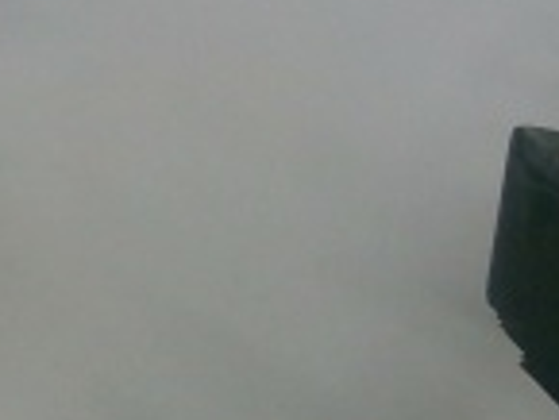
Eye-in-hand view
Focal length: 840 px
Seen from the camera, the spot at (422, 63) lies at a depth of 24 centimetres.
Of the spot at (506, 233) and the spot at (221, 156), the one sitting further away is the spot at (221, 156).
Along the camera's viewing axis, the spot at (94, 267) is 20 centimetres out.
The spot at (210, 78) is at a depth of 23 centimetres.
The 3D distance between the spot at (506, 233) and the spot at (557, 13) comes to 17 centimetres.
